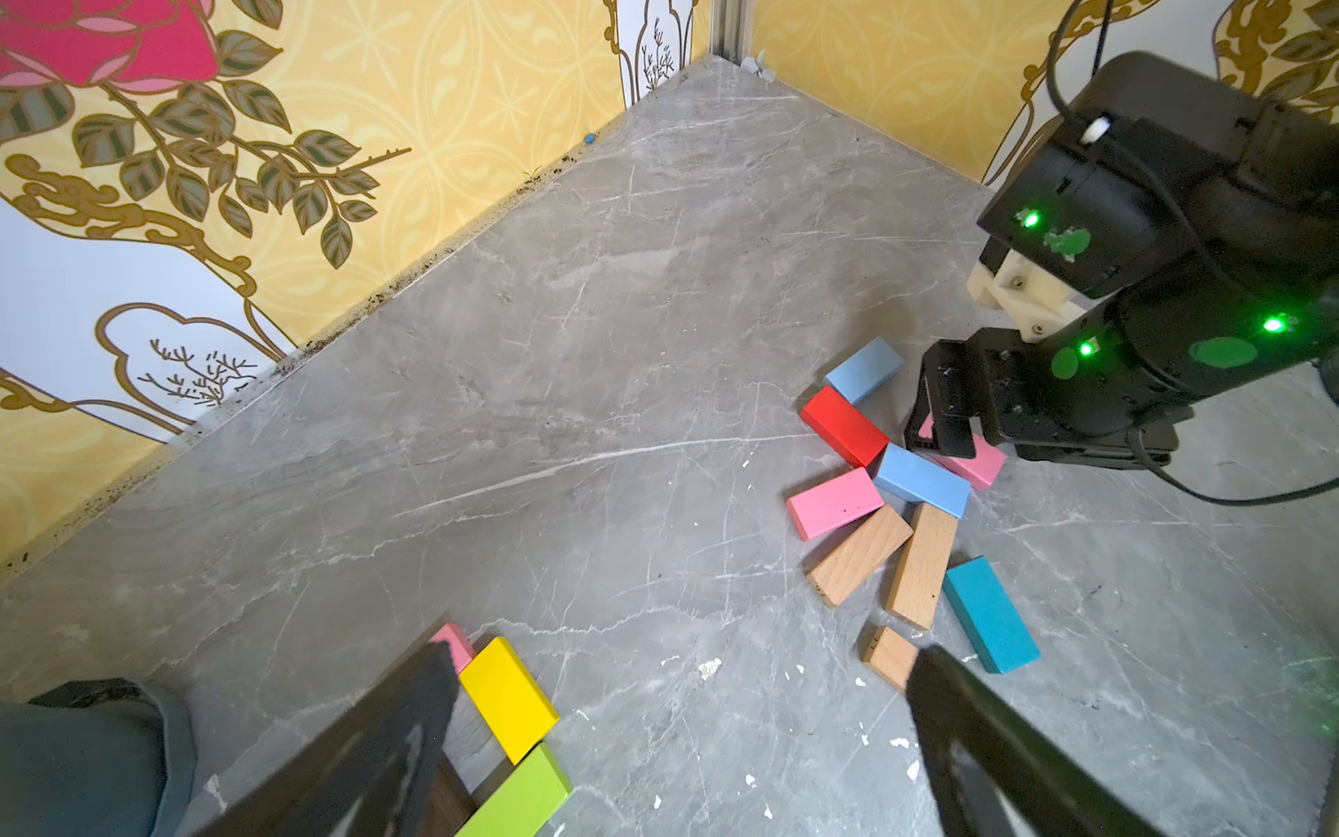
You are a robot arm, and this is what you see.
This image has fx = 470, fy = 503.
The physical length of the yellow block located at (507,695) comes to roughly 60 mm.
